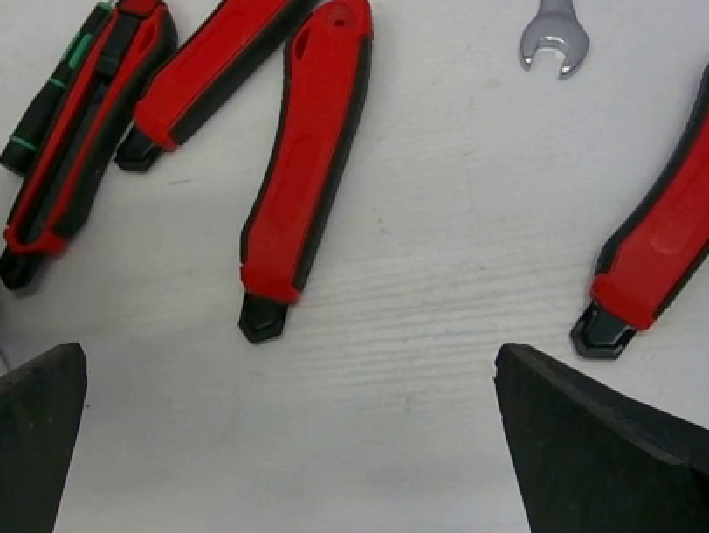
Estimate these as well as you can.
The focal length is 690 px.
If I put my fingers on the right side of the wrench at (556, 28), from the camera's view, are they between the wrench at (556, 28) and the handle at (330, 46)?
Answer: no
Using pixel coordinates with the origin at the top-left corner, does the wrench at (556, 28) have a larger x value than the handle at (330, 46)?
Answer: yes
